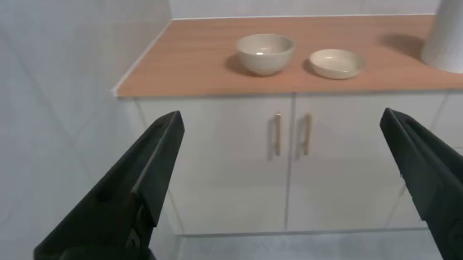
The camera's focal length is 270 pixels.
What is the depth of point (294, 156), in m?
0.789
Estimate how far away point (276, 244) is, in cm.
110.9
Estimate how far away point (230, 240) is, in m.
1.135
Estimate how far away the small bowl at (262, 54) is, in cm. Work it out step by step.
Physical span ≈ 12.1 cm
Edge pixels: (238, 54), (292, 54)
Apparent span = 292 - 238 = 54 px
Distance = focal length * physical span / apparent span = 270 * 12.1 / 54 = 60.5 cm
